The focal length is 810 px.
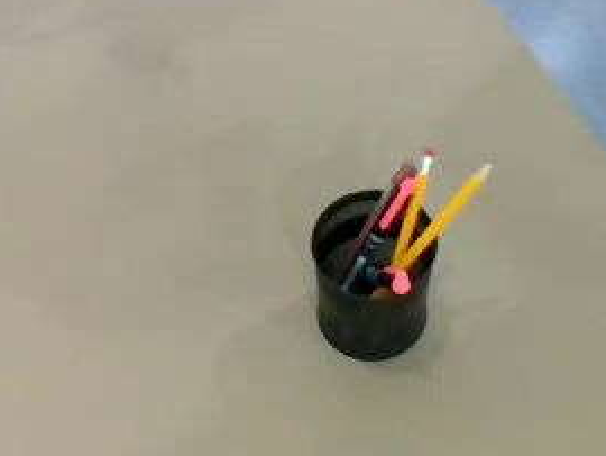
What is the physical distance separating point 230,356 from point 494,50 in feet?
1.257

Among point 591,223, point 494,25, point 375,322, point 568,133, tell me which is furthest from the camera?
point 494,25

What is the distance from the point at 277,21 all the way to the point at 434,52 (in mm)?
157

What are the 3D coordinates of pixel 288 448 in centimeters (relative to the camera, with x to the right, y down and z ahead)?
(-1.3, 15.2, 55.4)

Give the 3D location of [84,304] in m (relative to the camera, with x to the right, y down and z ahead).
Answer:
(-0.174, 0.057, 0.629)

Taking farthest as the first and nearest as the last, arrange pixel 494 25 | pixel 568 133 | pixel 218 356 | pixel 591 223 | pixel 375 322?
pixel 494 25 → pixel 568 133 → pixel 591 223 → pixel 218 356 → pixel 375 322

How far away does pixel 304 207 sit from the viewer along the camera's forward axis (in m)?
0.664

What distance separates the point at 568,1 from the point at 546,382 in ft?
6.151

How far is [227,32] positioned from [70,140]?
18.3 cm

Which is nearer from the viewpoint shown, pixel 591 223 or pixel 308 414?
pixel 308 414

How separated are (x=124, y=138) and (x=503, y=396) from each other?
39.6 cm

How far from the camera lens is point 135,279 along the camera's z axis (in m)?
0.638

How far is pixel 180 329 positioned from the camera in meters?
0.612

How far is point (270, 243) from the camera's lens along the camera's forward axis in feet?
2.122

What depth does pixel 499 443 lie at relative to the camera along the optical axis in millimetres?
543

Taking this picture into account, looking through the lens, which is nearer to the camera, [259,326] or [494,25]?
[259,326]

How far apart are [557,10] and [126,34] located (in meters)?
1.678

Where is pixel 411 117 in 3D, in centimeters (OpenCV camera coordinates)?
(9.3, -9.7, 70.8)

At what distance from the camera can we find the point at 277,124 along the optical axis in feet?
2.342

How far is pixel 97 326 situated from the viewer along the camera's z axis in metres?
0.619

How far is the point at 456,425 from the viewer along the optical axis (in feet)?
1.814

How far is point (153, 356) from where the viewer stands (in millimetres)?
601

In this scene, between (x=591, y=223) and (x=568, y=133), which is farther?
(x=568, y=133)
